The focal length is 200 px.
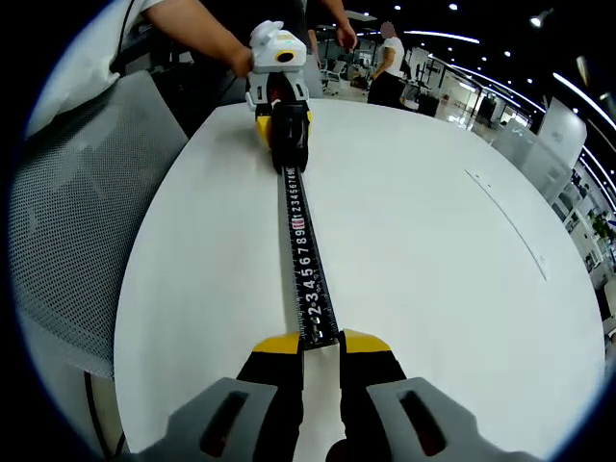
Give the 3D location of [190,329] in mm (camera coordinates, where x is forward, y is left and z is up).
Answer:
(125, 98, -73)

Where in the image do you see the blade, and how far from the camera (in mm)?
(303,261), 152 mm

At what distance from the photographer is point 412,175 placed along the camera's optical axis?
0.29 meters

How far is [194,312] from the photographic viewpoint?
0.443ft

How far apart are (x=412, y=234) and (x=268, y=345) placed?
0.19 metres

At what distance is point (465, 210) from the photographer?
25.3 cm

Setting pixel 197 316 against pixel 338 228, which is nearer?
pixel 197 316

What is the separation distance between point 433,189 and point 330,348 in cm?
27.4

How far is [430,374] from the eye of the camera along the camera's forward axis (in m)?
0.12

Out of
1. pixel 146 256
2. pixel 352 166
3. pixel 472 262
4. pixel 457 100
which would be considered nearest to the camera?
pixel 146 256

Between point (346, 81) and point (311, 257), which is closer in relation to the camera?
point (311, 257)

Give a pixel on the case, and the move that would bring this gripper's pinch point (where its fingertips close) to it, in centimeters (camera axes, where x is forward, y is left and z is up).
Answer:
(290, 135), offset (9.1, 3.4, 17.9)

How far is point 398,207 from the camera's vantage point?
23.6 centimetres

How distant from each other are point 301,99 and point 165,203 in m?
0.24

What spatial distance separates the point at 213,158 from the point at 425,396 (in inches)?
13.94

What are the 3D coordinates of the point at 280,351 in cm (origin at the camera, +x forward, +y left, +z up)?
(8.1, 1.6, -5.3)

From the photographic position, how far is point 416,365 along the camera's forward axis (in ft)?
0.40

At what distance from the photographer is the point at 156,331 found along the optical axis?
0.12 m

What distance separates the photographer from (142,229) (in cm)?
17.9
